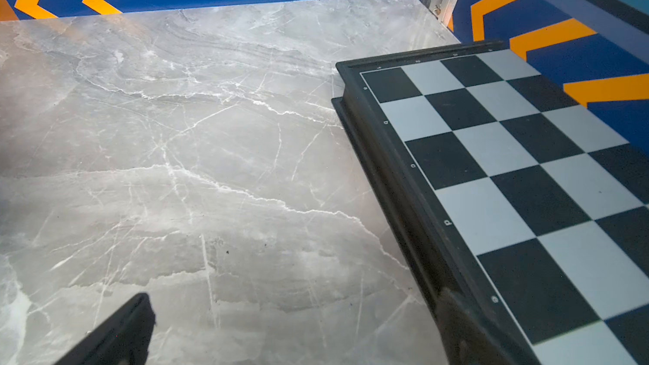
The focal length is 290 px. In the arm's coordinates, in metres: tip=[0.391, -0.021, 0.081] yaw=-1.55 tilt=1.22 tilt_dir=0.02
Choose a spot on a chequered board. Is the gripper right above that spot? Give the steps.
Chequered board: at (592, 240)
Where the gripper would land: (298, 354)
Error right in the image ≈ 0.147 m
Error up in the image ≈ 0.040 m
Image right, in the arm's axes = (cos(yaw), sin(yaw)) = (cos(-1.55), sin(-1.55)) = (0.021, -1.000)
Image up, in the arm's axes = (-sin(yaw), cos(yaw)) = (1.000, 0.021)
Move = error right × image right + error up × image up = 0.147 × (0.021, -1.000) + 0.040 × (1.000, 0.021) = (0.043, -0.146) m
Target = tip + move = (0.391, -0.021) + (0.043, -0.146) = (0.434, -0.167) m
Distance to move = √(0.043² + (-0.146)²) = 0.152 m
Lined up (within 0.02 m)? 0.152 ≥ 0.02, so no
